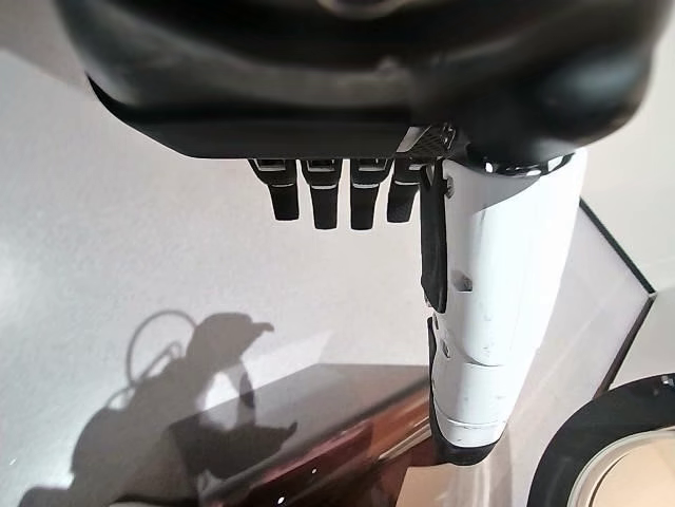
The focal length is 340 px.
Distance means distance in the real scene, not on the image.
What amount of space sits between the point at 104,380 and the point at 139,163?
0.337 metres

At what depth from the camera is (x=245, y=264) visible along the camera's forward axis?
1.965ft

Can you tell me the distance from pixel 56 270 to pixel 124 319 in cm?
11.0

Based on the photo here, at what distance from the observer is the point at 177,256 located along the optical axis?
0.553m

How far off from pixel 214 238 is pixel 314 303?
0.210 metres

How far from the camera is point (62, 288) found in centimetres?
47.0

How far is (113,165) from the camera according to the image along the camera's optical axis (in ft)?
1.804

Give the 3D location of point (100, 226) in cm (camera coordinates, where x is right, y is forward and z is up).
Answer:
(-36.8, 51.5, 3.4)

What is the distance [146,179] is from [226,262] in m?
0.188

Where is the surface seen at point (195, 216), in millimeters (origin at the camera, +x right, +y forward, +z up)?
(-257, 586, 57)

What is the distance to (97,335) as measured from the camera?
0.472 meters

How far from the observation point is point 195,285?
0.552 meters

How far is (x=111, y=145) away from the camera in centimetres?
55.9

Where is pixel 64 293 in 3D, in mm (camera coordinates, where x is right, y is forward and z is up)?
(-385, 470, -60)

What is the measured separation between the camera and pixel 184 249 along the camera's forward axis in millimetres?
561

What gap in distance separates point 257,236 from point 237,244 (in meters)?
0.040

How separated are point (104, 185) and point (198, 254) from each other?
17.3 cm

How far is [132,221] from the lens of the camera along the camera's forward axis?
1.767 ft
